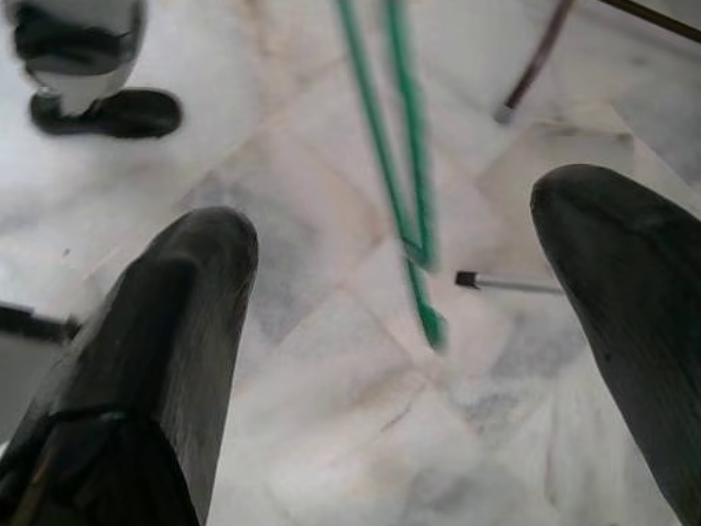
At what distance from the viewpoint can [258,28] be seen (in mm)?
827

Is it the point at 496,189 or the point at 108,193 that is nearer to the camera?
the point at 108,193

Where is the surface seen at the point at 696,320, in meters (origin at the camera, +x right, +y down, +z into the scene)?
(0.039, 0.006, 0.064)

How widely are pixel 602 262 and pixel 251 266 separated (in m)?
0.057

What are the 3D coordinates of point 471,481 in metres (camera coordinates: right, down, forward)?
(0.180, 0.325, 0.847)

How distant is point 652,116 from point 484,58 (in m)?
0.337

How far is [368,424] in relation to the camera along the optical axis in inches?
32.03

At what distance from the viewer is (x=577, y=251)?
89 millimetres

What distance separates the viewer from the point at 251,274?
9.9 cm

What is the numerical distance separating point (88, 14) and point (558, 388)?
0.820 metres

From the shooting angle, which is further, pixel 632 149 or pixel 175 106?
pixel 632 149

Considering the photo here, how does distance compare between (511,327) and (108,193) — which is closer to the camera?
(108,193)

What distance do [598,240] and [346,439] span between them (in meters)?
0.765

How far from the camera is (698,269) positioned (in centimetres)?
6.6

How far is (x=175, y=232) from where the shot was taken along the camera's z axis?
8.5cm

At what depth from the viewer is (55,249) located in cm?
72.5

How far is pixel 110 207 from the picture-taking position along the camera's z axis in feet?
2.456

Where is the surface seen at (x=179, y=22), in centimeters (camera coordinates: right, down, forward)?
(-25.0, -35.1, 79.8)

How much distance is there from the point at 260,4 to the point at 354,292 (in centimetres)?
45.8

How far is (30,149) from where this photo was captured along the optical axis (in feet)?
2.392

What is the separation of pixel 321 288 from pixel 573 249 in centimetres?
72.6
